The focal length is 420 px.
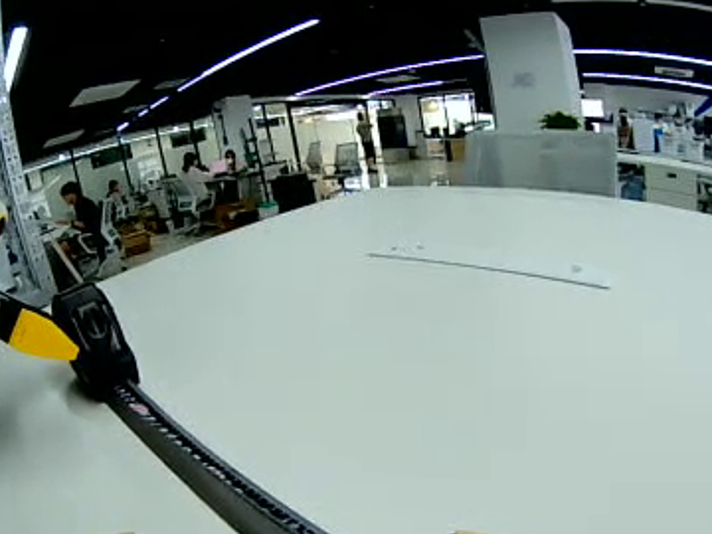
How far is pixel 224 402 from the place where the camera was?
24.8cm

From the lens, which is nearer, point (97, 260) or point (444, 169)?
point (97, 260)

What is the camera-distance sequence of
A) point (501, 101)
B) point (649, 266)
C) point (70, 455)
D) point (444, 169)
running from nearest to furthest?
point (70, 455)
point (649, 266)
point (501, 101)
point (444, 169)

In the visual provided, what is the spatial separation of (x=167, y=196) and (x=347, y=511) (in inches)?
228.45

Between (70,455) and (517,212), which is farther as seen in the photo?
(517,212)

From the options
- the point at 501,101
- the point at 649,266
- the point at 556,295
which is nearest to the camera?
the point at 556,295

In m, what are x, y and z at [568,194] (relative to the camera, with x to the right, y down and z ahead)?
(0.490, -0.182, 0.870)

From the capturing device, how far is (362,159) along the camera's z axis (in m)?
5.740

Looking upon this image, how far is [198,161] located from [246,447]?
19.045 ft

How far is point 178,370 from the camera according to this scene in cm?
29.7

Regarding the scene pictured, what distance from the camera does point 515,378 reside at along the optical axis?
0.237 metres

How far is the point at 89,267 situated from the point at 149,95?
2935mm

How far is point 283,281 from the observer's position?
1.562ft

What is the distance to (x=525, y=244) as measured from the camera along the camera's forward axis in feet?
1.659

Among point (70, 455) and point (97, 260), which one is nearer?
point (70, 455)

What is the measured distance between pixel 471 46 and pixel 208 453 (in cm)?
621.2

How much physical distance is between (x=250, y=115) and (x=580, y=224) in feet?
18.784

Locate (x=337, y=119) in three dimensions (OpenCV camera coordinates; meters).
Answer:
(-0.214, -2.113, 5.725)

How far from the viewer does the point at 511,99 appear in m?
4.641

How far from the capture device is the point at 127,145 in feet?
16.999

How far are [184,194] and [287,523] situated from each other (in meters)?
5.628

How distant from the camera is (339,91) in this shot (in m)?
5.700

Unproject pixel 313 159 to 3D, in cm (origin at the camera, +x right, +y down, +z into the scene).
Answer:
(-54.5, -148.7, 559.4)
